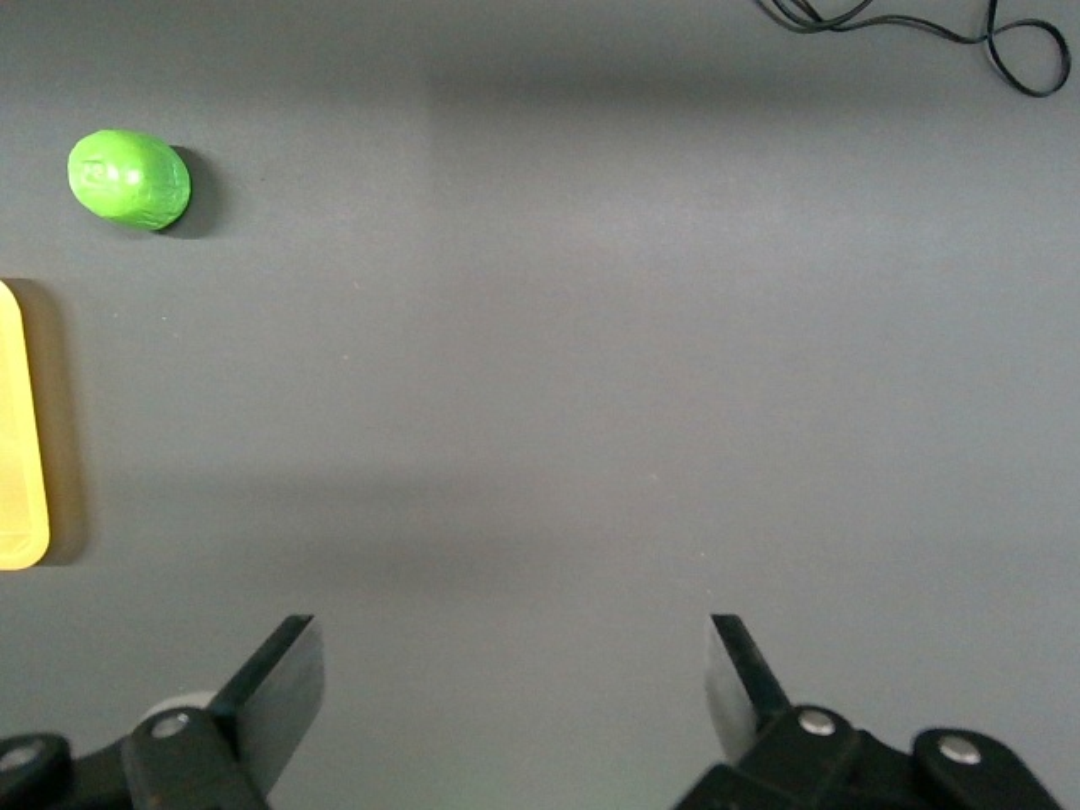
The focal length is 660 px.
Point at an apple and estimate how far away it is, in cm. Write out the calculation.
Location: (127, 178)
Edges: (116, 221), (143, 134)
Span in pixels = sqrt((143 - 116)^2 + (221 - 134)^2) = 91 px
Actual span ≈ 7.0 cm
Distance from the camera = focal length * actual span / span in pixels = 660 * 7.0 / 91 = 50.8 cm
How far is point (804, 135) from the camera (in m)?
0.54
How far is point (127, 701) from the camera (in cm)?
62.9
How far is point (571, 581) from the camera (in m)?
0.60
